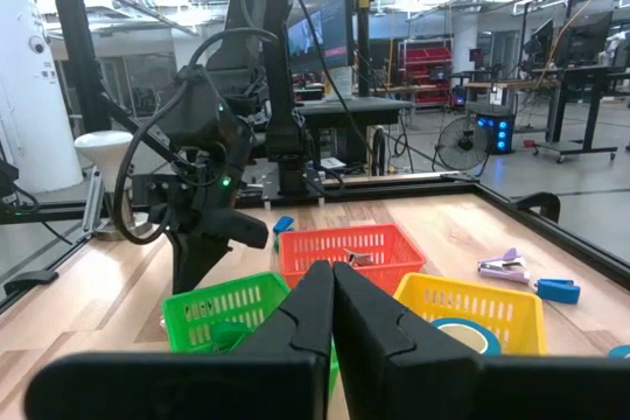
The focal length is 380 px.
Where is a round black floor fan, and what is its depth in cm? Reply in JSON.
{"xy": [462, 147], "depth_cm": 340.0}
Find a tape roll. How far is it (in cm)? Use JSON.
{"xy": [464, 330], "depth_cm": 33.0}
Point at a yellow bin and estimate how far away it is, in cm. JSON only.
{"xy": [503, 309], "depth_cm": 32.9}
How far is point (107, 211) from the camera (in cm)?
68.5
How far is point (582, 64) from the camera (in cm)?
329.8
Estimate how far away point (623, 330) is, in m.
0.355
